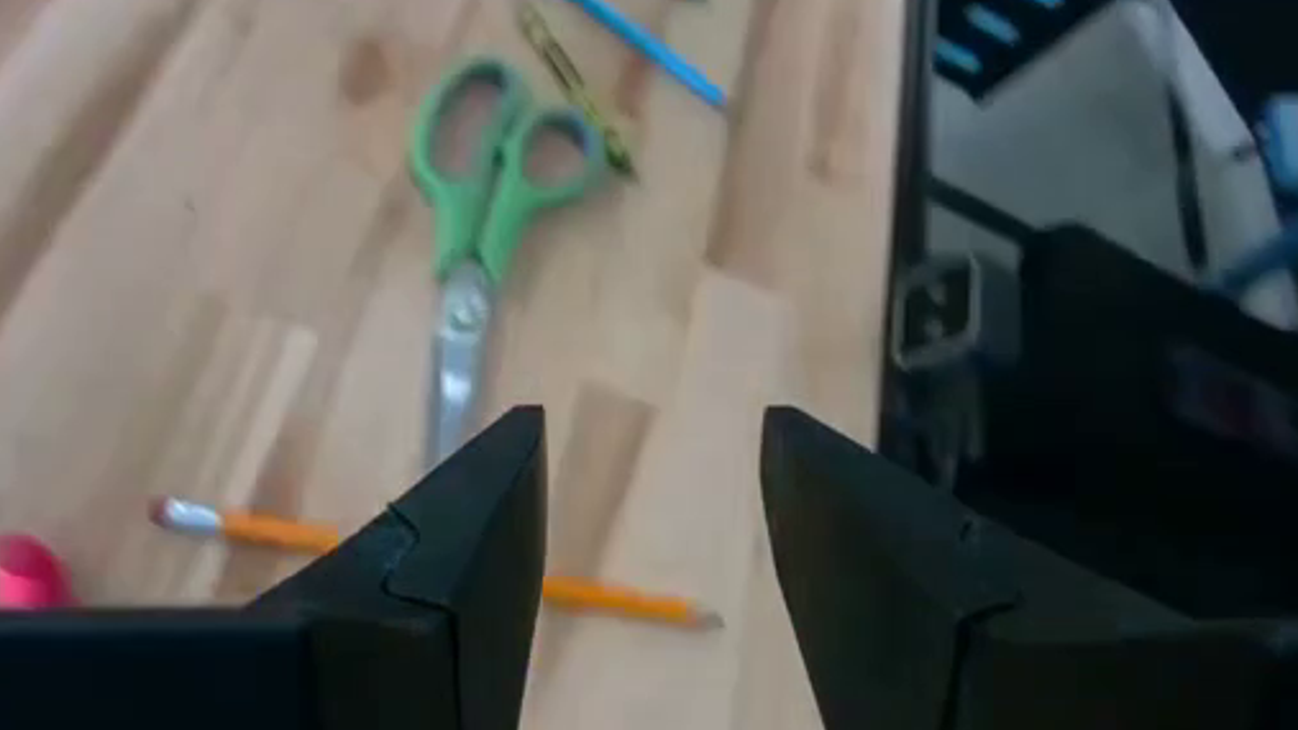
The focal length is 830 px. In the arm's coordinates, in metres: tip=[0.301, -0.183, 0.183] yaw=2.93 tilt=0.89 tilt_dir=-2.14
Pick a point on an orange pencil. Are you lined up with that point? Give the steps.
Orange pencil: at (183, 516)
Going straight down, the gripper lands at: (389, 607)
Gap right in the image ≈ -0.064 m
Gap up in the image ≈ 0.022 m
Image right, in the arm's axes = (cos(yaw), sin(yaw)) = (cos(2.93), sin(2.93)) = (-0.978, 0.210)
Image up, in the arm's axes = (-sin(yaw), cos(yaw)) = (-0.210, -0.978)
Move = gap right · image right + gap up · image up = -0.064 · (-0.978, 0.210) + 0.022 · (-0.210, -0.978) = (0.058, -0.035) m
Goal = tip + move = (0.301, -0.183) + (0.058, -0.035) = (0.359, -0.218) m
Distance to move = √(0.058² + (-0.035)²) = 0.068 m
Lined up (within 0.02 m)? 0.068 ≥ 0.02, so no
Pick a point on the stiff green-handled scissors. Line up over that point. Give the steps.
Stiff green-handled scissors: at (485, 198)
Going straight down, the gripper lands at: (389, 607)
Gap right in the image ≈ 0.018 m
Gap up in the image ≈ 0.149 m
Image right, in the arm's axes = (cos(yaw), sin(yaw)) = (cos(2.93), sin(2.93)) = (-0.978, 0.210)
Image up, in the arm's axes = (-sin(yaw), cos(yaw)) = (-0.210, -0.978)
Move = gap right · image right + gap up · image up = 0.018 · (-0.978, 0.210) + 0.149 · (-0.210, -0.978) = (-0.049, -0.142) m
Goal = tip + move = (0.301, -0.183) + (-0.049, -0.142) = (0.252, -0.325) m
Distance to move = √((-0.049)² + (-0.142)²) = 0.150 m
Lined up already (within 0.02 m)? 0.150 ≥ 0.02, so no
